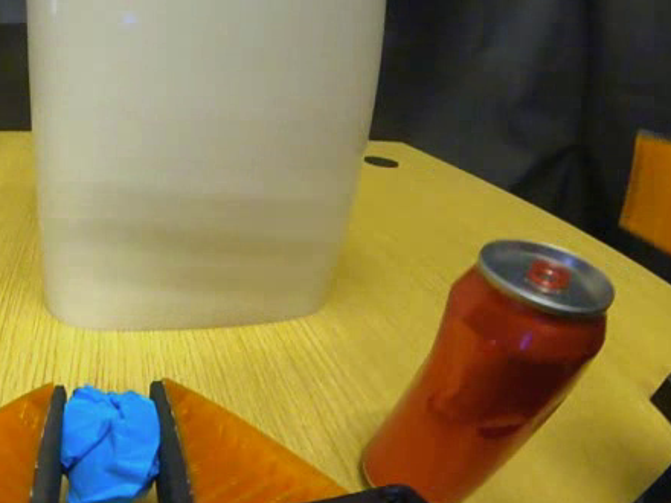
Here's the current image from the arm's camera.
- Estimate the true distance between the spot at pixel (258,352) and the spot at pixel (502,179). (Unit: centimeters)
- roughly 81.9 cm
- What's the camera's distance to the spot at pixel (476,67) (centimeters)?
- The depth is 81.6 cm.
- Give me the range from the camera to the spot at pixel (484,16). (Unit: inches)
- It's about 30.8 in away.
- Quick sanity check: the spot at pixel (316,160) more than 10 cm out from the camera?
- Yes.
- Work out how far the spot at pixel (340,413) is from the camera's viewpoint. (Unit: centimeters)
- Its depth is about 22.2 cm.
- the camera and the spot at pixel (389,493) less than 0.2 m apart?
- Yes.
